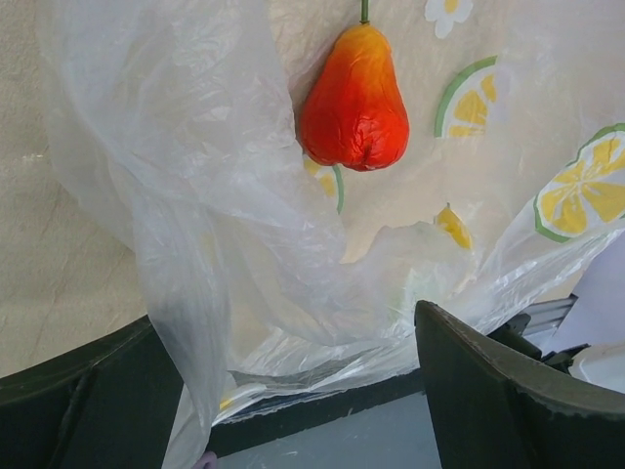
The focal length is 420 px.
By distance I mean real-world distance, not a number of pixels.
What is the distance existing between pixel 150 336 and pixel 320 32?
18.5 centimetres

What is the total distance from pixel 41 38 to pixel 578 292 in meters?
0.88

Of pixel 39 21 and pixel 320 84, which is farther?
pixel 320 84

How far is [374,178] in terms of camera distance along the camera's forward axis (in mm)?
304

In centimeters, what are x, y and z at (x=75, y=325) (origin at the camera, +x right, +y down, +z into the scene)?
(-13.0, 5.0, 23.2)

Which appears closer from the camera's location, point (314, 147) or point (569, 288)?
point (314, 147)

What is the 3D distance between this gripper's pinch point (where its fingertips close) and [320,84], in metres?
0.13

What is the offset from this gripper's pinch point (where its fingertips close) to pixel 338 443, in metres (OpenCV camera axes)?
(0.033, 0.214, 0.329)

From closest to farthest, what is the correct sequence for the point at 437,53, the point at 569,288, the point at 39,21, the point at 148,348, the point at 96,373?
1. the point at 96,373
2. the point at 148,348
3. the point at 39,21
4. the point at 437,53
5. the point at 569,288

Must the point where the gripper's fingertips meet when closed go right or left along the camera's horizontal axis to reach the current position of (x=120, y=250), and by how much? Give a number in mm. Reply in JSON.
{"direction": "left", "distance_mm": 99}

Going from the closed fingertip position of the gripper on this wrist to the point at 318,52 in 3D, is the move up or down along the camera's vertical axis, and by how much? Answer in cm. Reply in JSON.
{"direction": "up", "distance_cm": 12.6}

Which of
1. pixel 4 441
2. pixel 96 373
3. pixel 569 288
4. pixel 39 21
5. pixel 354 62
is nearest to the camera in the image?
pixel 4 441

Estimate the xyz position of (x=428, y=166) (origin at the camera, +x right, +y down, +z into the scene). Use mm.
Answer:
(92, -54, 330)

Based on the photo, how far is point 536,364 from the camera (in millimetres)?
87

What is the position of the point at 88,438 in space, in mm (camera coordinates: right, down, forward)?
(-43, 39, 80)

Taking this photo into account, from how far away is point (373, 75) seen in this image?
0.697 ft

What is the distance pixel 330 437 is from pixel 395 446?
0.592 ft

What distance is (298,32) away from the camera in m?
0.22

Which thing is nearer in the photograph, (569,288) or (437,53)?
(437,53)

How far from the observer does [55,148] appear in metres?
0.18

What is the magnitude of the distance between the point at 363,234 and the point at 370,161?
0.11m

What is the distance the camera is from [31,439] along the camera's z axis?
65mm

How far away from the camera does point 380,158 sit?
21.9 centimetres

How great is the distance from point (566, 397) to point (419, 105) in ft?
0.84

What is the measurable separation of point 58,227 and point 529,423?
0.688 feet

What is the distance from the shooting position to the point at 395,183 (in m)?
0.32

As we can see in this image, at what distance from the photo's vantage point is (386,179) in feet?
1.02
